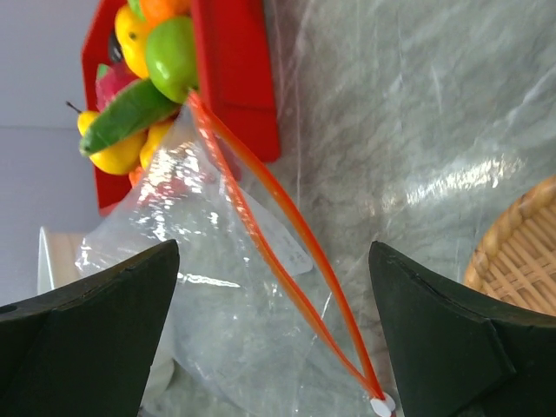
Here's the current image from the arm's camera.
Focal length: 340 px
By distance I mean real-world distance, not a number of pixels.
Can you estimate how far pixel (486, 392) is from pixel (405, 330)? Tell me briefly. Going straight from pixel (405, 330) to pixel (486, 392) covers 1.6 inches.
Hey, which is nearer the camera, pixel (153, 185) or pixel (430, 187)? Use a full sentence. Of pixel (153, 185) and pixel (430, 187), nearest the camera position is pixel (430, 187).
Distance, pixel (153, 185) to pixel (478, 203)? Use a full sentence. A straight line from pixel (153, 185) to pixel (478, 203) would be 8.4 inches long.
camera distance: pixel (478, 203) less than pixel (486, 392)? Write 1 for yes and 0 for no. 0
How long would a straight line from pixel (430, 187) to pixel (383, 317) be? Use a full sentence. Pixel (383, 317) lies at a distance from pixel (430, 187) of about 4.3 inches.
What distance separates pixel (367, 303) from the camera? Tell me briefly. The camera depth at pixel (367, 303) is 10.0 inches.
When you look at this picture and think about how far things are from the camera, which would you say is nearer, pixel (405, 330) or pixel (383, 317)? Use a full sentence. Of the two, pixel (405, 330) and pixel (383, 317), the one nearest the camera is pixel (405, 330).
